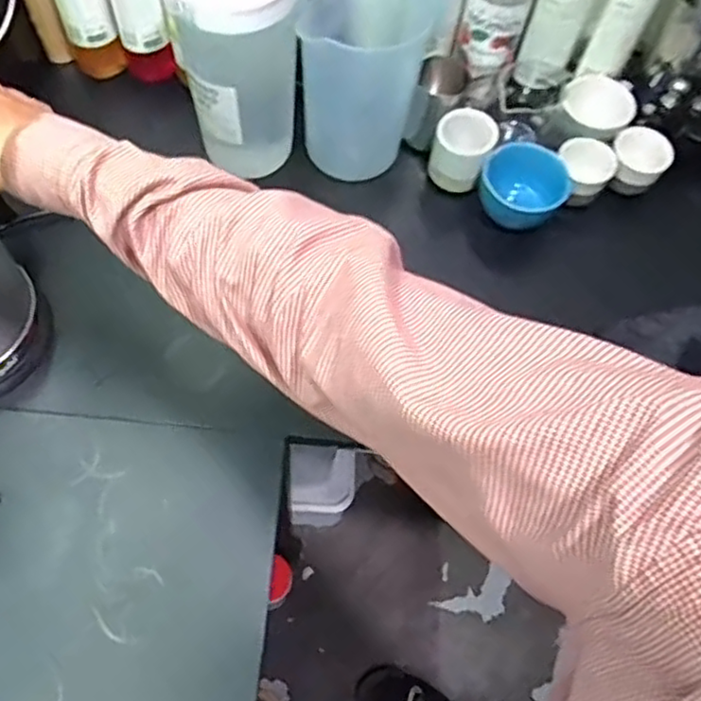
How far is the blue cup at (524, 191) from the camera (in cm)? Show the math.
Edges: (478, 186), (572, 186)
Real span: about 10.5 cm
Span in the image = 572 - 478 = 94 px
Focal length: about 670 px
Depth = focal length * real span / span in the image = 670 * 10.5 / 94 = 74.8 cm
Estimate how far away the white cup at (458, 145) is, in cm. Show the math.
Edges: (481, 110), (439, 188)
Real span: about 10.1 cm
Span in the image = sqrt((481 - 439)^2 + (188 - 110)^2) = 89 px
Depth = focal length * real span / span in the image = 670 * 10.1 / 89 = 76.0 cm
